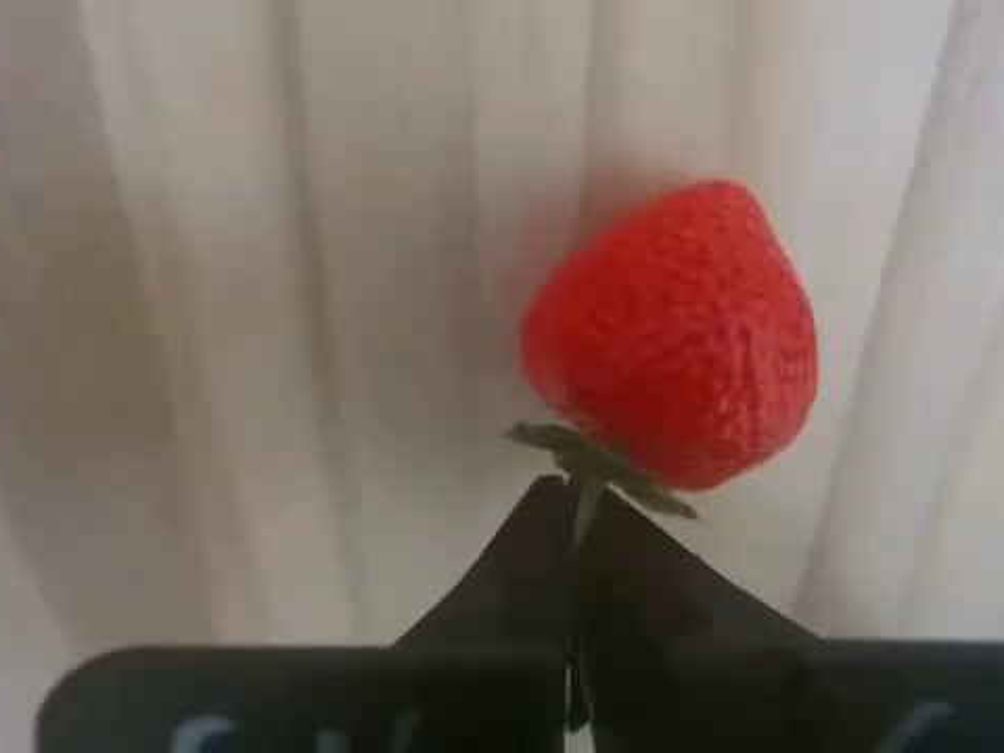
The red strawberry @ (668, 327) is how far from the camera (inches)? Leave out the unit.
3.4
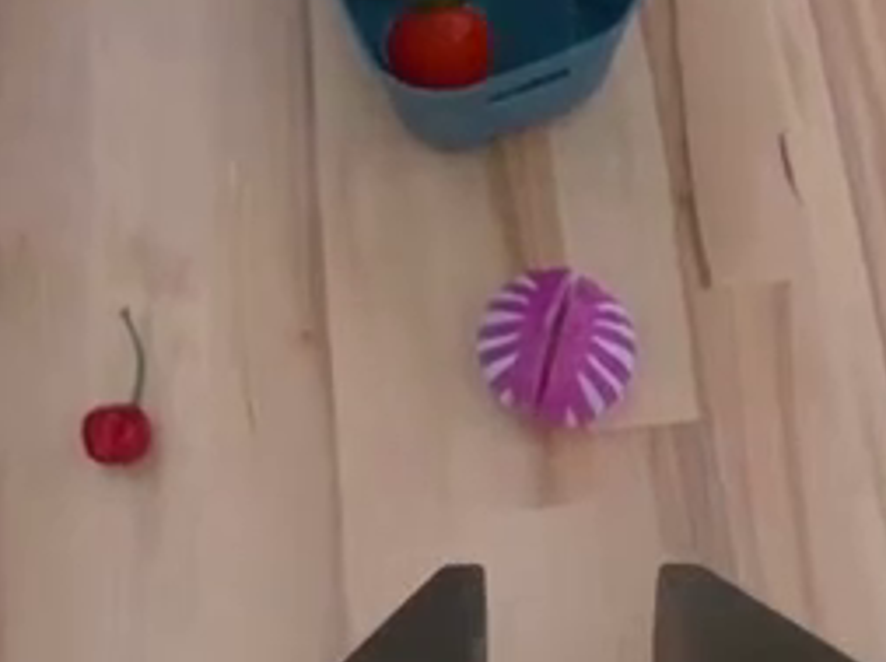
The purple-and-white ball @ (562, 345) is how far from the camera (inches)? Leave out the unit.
15.4
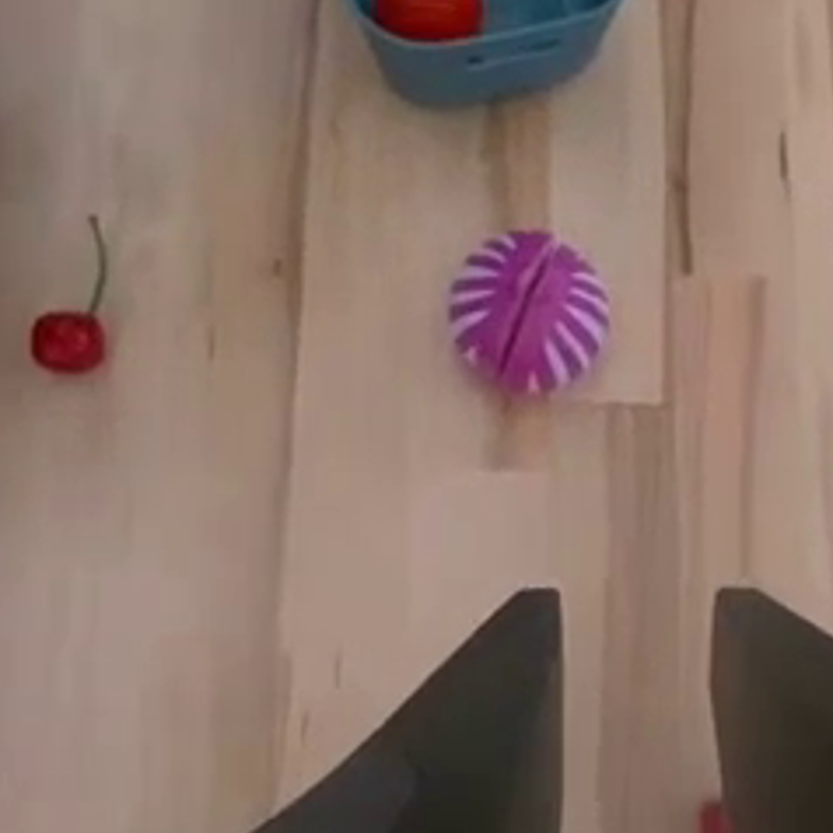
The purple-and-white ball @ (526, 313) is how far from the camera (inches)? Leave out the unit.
15.2
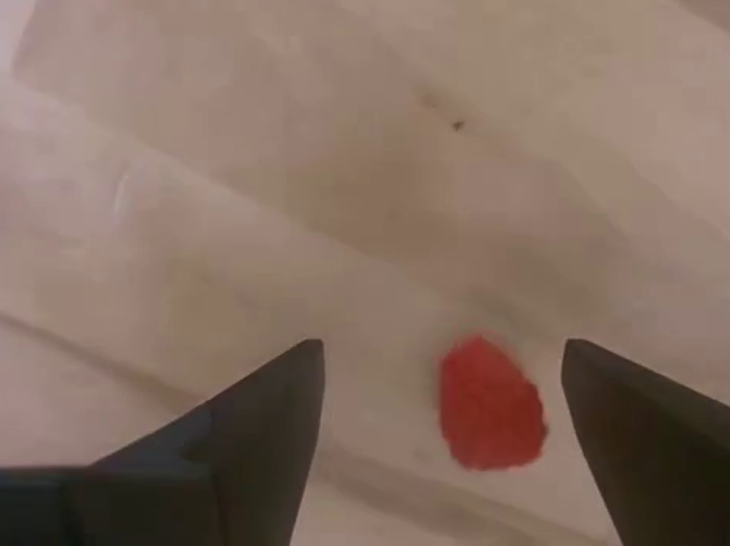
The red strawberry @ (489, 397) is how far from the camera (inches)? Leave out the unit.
4.8
